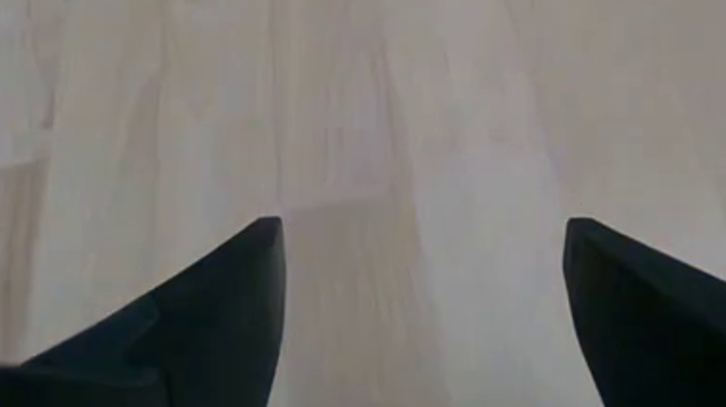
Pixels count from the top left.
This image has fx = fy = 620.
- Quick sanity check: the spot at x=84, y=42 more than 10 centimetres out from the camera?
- Yes
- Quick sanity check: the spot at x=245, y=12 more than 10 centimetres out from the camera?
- Yes
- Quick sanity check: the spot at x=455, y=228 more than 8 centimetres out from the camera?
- Yes
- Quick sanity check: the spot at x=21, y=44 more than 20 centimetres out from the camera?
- Yes
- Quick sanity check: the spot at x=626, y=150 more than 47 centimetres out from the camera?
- No
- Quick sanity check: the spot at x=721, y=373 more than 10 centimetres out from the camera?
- No
